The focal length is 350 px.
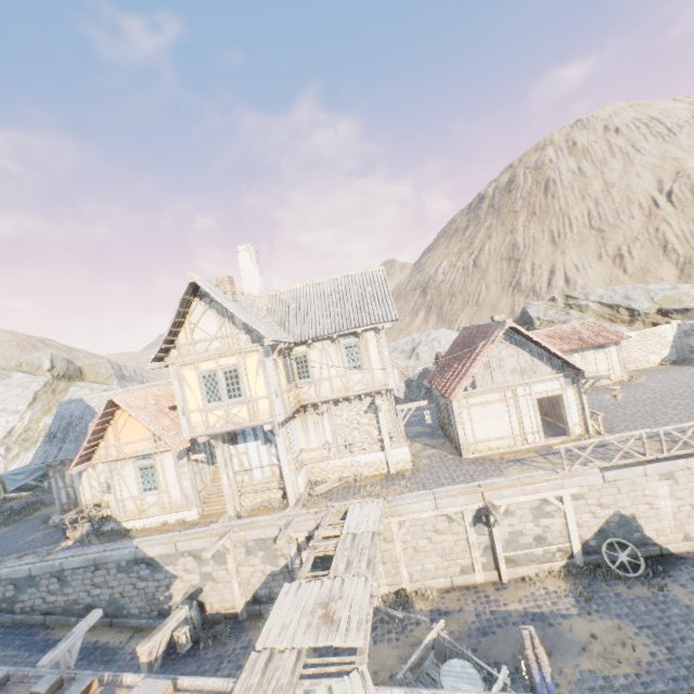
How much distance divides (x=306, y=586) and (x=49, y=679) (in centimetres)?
580

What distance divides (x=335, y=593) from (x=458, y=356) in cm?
1374

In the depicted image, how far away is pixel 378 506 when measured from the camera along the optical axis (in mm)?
12781

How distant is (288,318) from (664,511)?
1675cm

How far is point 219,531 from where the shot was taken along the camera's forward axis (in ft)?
45.1

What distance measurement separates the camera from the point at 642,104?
249 ft

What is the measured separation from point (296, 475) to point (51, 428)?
15.2 meters

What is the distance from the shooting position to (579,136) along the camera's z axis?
3039 inches

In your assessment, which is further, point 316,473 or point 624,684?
point 316,473

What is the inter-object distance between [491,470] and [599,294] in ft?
93.8

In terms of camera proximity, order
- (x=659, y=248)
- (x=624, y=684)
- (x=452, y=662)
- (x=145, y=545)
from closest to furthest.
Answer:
(x=452, y=662), (x=624, y=684), (x=145, y=545), (x=659, y=248)

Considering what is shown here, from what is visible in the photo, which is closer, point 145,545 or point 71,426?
point 145,545

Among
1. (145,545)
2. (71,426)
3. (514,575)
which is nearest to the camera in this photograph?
(514,575)

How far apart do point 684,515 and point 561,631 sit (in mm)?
6580

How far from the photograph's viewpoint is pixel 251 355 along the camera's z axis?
13.6 metres

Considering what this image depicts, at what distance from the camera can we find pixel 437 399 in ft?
67.6

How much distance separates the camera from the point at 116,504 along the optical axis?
16.1m

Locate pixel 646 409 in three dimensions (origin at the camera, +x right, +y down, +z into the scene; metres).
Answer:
(15.63, 3.25, 18.09)

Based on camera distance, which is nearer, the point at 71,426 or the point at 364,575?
the point at 364,575

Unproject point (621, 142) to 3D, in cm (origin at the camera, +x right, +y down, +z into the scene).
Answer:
(5461, -4061, 6894)

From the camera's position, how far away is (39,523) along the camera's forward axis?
1948cm

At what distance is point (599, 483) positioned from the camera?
1255 cm

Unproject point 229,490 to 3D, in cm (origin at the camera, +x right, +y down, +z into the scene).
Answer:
(-503, 614, 1482)
